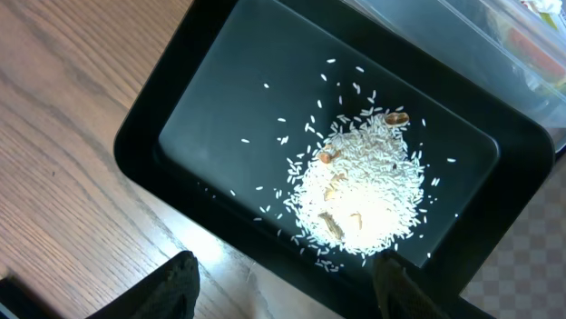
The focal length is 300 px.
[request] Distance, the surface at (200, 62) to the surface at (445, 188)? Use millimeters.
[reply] About 228 mm, straight-line.
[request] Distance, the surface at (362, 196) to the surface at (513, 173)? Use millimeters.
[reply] About 113 mm, straight-line.
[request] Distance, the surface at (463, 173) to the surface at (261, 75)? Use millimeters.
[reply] About 183 mm, straight-line.
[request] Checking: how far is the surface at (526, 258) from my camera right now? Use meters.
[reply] Looks like 0.24 m.
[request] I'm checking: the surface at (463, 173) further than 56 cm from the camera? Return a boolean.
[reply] False
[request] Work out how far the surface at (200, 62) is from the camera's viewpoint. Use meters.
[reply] It's about 0.24 m away.
